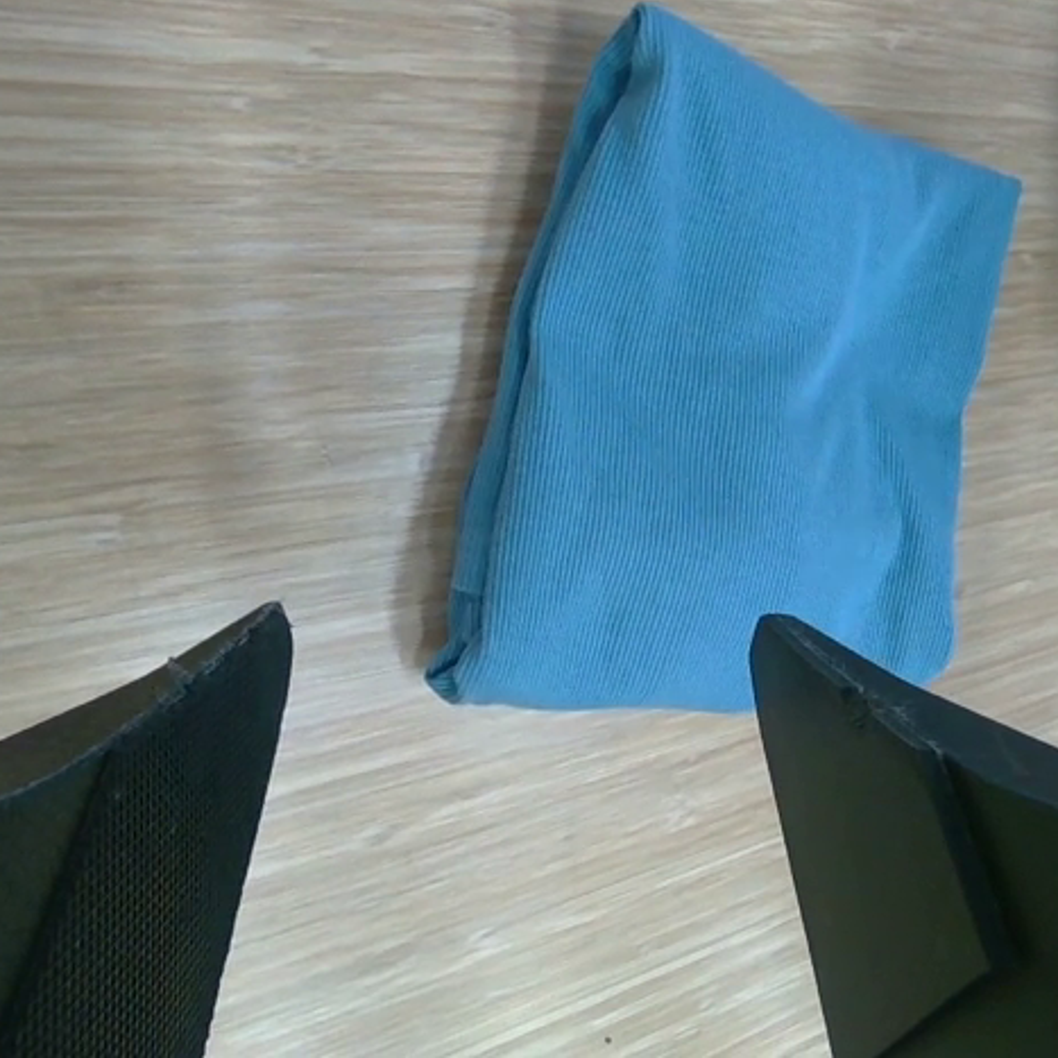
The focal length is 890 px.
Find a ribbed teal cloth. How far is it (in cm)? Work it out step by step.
Pixel: (751, 331)
Edges: (680, 707), (805, 99)
Size in the image = √((805 − 680)² + (707 − 99)²) = 621 px
Actual size ≈ 16.5 cm
Depth = focal length × actual size / size in the image = 890 × 16.5 / 621 = 23.6 cm
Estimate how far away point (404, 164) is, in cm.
21.7
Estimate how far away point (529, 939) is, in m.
0.282
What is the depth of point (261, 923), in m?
0.240
